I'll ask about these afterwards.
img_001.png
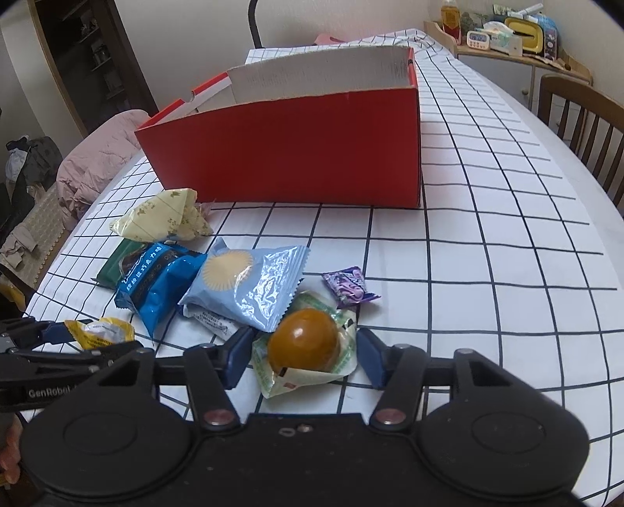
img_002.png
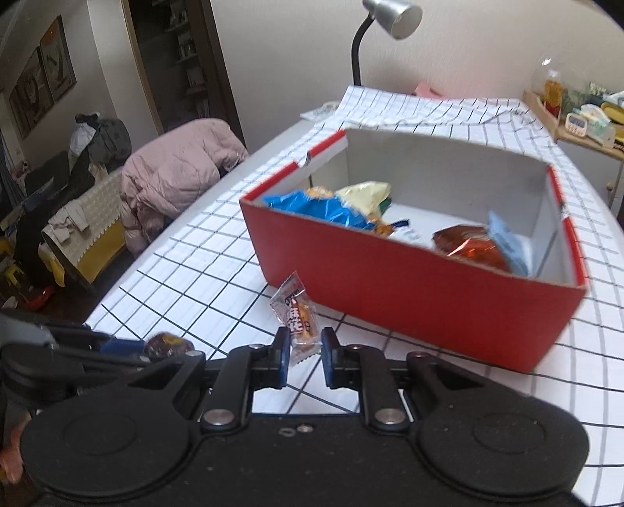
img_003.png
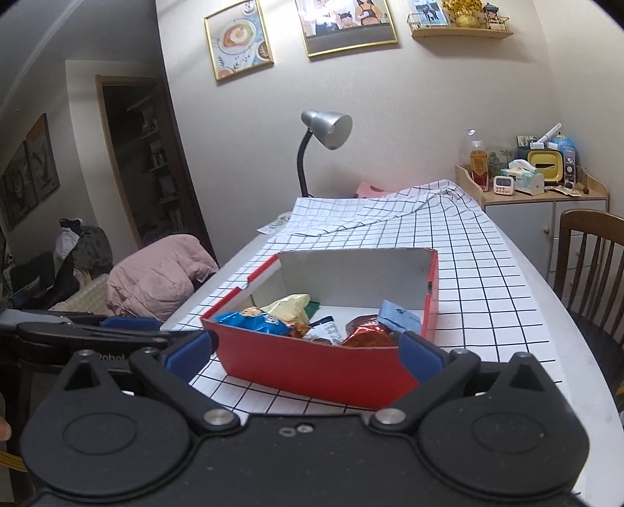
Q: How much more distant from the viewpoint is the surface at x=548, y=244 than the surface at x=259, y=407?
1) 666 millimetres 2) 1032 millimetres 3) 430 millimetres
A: 3) 430 millimetres
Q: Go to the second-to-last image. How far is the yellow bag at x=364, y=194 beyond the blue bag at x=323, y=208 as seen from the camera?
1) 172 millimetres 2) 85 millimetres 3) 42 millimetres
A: 2) 85 millimetres
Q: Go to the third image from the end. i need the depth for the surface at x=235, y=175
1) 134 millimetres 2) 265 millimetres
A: 2) 265 millimetres
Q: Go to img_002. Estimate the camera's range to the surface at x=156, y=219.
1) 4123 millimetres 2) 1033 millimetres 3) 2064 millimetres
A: 2) 1033 millimetres
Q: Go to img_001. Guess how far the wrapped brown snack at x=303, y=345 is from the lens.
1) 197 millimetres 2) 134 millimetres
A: 2) 134 millimetres
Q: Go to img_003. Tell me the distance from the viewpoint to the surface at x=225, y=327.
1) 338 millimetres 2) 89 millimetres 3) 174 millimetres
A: 1) 338 millimetres
